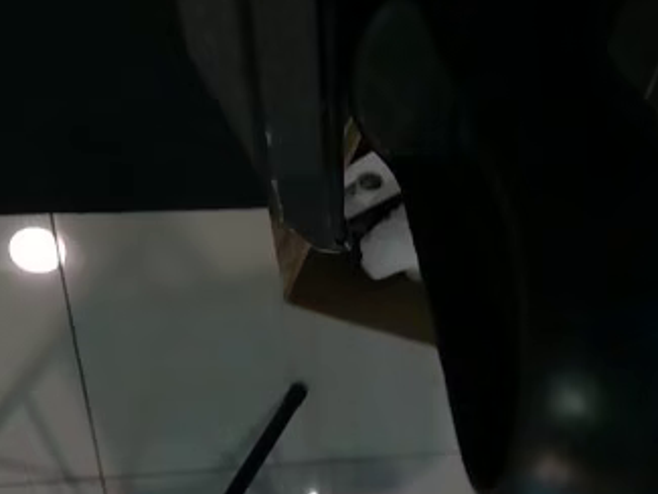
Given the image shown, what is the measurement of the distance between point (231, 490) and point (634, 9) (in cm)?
81.5

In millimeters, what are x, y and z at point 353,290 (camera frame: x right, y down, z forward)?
(22, 40, 700)

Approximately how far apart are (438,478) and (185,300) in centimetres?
44.6

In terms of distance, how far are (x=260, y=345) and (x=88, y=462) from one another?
0.27 metres

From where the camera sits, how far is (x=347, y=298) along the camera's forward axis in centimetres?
69.0

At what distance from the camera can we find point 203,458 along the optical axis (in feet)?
3.24

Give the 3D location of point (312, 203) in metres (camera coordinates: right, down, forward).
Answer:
(-0.002, -0.004, 0.083)

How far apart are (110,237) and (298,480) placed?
42.2cm

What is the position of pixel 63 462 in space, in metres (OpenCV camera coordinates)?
(-0.322, 0.264, 0.962)

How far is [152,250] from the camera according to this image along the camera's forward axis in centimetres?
82.6

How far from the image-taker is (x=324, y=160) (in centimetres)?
7.7

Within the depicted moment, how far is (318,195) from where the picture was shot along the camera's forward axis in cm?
8.2

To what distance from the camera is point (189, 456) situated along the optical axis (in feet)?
3.22

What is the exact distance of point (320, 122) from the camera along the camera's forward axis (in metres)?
0.07

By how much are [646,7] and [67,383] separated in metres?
0.91

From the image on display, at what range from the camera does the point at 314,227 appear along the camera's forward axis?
88 millimetres

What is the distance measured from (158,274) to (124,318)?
6.9cm

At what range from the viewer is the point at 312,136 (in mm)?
74
